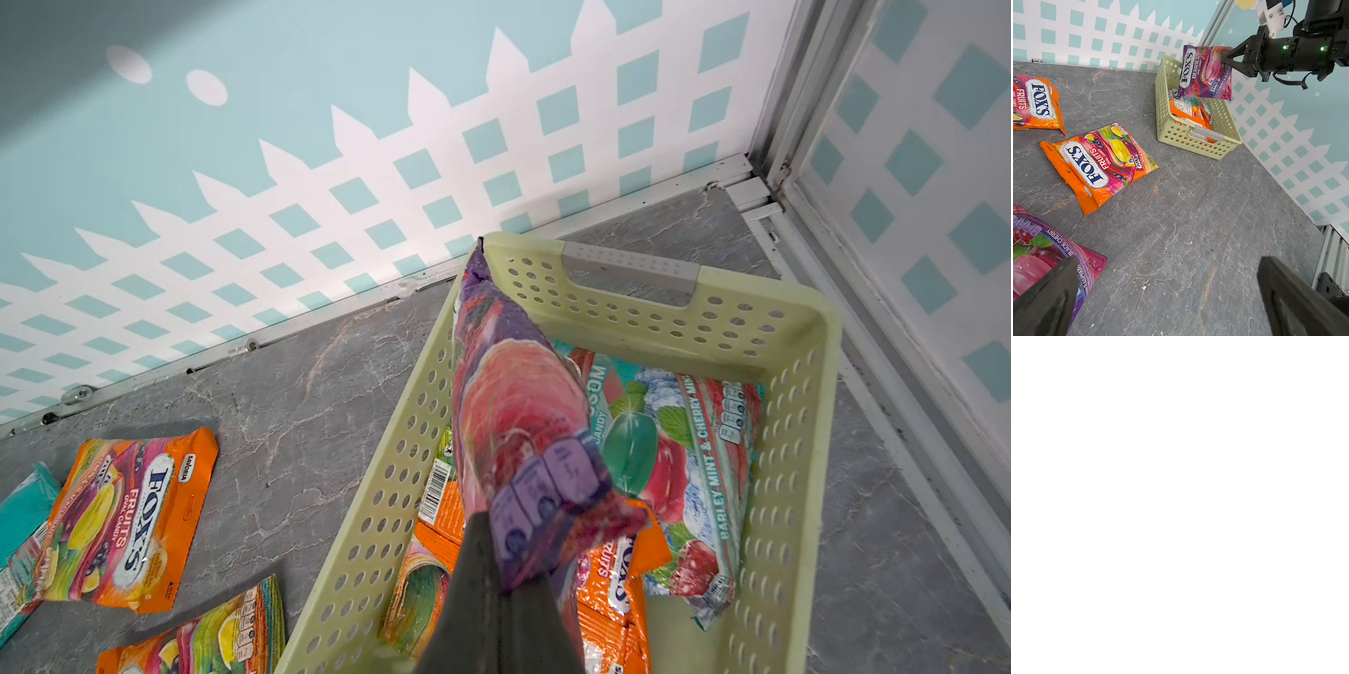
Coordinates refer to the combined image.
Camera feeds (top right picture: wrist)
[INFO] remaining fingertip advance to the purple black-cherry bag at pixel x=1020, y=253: 7 cm
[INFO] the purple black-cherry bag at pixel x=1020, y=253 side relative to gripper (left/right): left
